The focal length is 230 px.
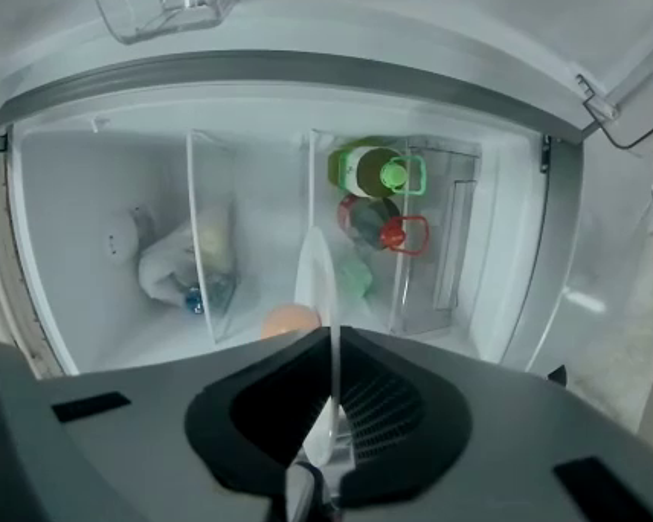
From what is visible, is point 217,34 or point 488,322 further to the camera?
point 488,322

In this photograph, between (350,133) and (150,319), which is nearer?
(350,133)

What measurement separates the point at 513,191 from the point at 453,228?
0.414 feet

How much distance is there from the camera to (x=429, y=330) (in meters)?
0.474

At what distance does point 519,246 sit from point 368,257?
0.372 m

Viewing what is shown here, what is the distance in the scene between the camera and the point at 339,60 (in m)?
0.116

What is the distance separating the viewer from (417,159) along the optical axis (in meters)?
0.311

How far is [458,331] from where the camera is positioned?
45.8 centimetres

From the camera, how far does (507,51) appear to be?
0.101 meters

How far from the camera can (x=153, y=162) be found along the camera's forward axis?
0.479 meters

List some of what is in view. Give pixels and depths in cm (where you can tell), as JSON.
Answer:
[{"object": "egg", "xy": [289, 321], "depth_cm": 13.9}, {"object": "plate", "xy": [313, 270]}]

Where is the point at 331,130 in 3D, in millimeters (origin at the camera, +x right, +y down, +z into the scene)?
(7, -210, 334)

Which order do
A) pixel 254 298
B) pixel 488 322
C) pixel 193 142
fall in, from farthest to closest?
pixel 254 298 > pixel 488 322 > pixel 193 142

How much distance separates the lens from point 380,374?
82mm

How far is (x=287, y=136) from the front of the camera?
0.398m

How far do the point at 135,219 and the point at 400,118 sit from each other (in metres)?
0.567

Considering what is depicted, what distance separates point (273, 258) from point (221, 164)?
30.6cm

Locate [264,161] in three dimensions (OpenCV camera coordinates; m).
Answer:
(-0.170, -0.265, 0.572)
